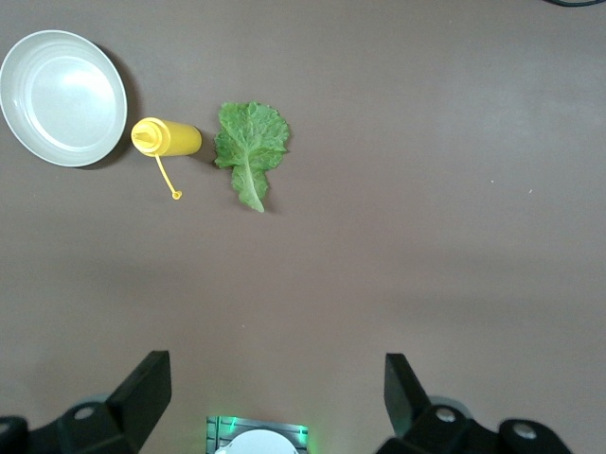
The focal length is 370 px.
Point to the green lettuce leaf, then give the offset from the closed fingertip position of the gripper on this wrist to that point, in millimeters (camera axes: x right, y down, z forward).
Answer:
(251, 148), offset (-73, -185, 405)

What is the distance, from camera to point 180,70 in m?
0.569

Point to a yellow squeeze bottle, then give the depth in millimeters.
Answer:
[169,138], 460 millimeters

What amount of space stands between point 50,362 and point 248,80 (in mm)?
641

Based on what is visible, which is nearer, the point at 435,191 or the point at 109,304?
the point at 435,191

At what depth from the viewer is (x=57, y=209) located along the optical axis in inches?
24.63

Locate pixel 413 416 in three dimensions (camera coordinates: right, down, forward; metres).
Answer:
(0.033, 0.058, 0.113)

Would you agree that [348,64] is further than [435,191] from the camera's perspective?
No

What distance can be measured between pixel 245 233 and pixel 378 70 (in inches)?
13.17

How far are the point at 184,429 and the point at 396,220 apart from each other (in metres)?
0.577

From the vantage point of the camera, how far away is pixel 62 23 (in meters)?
0.559

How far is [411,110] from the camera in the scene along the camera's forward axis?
56.8 cm

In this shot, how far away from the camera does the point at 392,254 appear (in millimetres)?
621

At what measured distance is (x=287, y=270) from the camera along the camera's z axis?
63.5 centimetres

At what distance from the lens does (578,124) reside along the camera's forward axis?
56.3 cm

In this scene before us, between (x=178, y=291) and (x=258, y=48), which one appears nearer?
(x=258, y=48)

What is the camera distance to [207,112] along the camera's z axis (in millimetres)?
582

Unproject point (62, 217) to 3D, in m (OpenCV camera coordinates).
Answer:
(-0.421, -0.020, 0.628)

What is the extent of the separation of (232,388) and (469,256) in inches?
19.42
